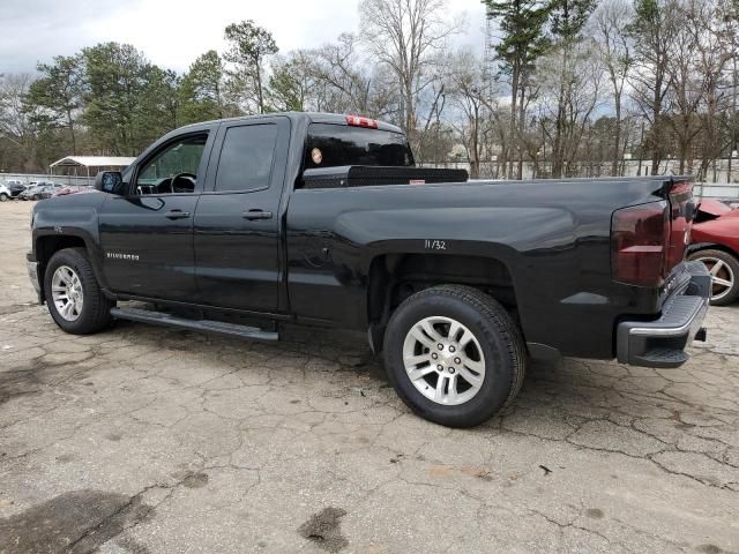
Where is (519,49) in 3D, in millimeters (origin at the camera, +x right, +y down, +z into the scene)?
(11605, -17698, 43844)

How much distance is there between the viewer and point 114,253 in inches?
192

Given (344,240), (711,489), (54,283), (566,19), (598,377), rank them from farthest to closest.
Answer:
(566,19)
(54,283)
(598,377)
(344,240)
(711,489)

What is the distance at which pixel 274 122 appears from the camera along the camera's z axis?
4.15 metres

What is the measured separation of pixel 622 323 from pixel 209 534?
2184mm

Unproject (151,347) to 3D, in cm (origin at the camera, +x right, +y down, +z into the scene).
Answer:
(-195, 63, 505)

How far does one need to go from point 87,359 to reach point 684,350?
14.4 feet

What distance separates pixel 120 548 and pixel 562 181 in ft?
8.67

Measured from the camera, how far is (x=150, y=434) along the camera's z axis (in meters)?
3.33

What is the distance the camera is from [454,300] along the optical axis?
10.7 ft

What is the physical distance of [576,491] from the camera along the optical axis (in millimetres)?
2709

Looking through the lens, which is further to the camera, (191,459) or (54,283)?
(54,283)

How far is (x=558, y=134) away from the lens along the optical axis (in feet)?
135

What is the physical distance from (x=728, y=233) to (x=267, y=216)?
218 inches

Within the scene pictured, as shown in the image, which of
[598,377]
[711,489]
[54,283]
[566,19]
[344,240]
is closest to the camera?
[711,489]

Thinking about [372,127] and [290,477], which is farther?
[372,127]

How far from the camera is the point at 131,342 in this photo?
522cm

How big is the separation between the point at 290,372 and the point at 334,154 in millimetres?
1721

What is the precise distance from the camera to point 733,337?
17.6ft

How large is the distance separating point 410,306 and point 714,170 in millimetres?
35303

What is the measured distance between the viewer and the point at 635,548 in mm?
2287

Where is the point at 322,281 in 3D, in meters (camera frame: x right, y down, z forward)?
(-0.31, 0.03, 3.73)

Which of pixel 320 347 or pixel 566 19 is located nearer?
pixel 320 347
